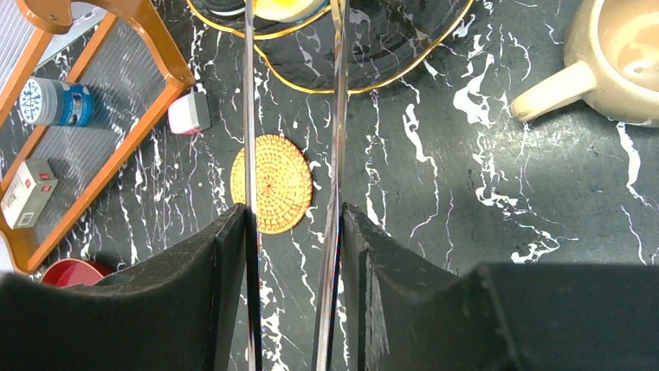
**Question:** Which way to the black disc at (223, 3) from the tool tip, left or right?
**Answer:** Left

**Question:** distance camera the beige mug at (618, 75)
Give it in centimeters.
**Answer:** Approximately 19.3cm

**Question:** Distance the end effector must still advance to draw level with the black disc at (223, 3), in centimeters?
**Answer:** Approximately 17.3cm

**Question:** What's the lateral misalignment of the beige mug at (618, 75) relative to the jaws, in centimeters?
**Answer:** Right: 16.8cm

